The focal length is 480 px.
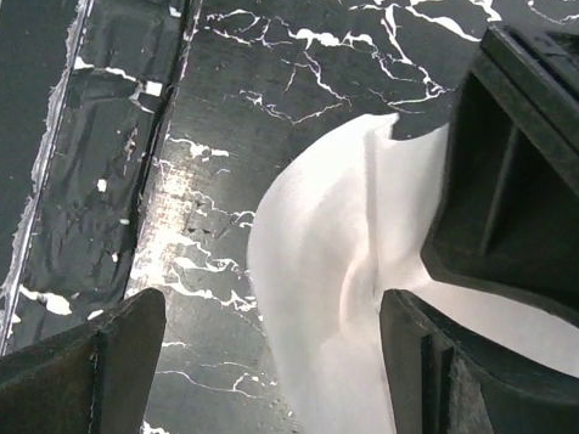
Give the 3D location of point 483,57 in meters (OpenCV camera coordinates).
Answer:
(0.043, -0.035, 0.107)

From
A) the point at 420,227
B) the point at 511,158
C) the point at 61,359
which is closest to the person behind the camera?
the point at 61,359

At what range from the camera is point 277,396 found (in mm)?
338

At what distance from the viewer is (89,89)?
33.3 cm

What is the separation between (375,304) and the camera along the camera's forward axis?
19.5 cm

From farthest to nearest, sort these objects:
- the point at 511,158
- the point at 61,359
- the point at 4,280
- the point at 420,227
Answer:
1. the point at 4,280
2. the point at 420,227
3. the point at 511,158
4. the point at 61,359

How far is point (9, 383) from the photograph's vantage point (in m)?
0.072

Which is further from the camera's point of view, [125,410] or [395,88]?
[395,88]

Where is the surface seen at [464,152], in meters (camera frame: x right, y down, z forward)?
(0.047, -0.017, 0.129)

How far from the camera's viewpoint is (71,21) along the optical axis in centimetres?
33.0

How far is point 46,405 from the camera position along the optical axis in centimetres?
7.5

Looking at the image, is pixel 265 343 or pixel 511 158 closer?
pixel 511 158

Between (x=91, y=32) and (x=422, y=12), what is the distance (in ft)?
0.748

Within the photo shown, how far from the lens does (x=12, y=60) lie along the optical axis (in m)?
0.329

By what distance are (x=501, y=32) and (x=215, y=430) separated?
319 millimetres

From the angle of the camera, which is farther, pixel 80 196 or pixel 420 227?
pixel 80 196

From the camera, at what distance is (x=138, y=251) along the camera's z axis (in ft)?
1.093

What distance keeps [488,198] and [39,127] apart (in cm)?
30.6

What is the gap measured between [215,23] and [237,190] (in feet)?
0.375

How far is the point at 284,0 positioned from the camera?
0.335 metres

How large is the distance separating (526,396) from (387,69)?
0.307 metres

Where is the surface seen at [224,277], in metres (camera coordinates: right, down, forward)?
(-0.046, 0.043, 0.336)

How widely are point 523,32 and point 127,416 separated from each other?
125mm
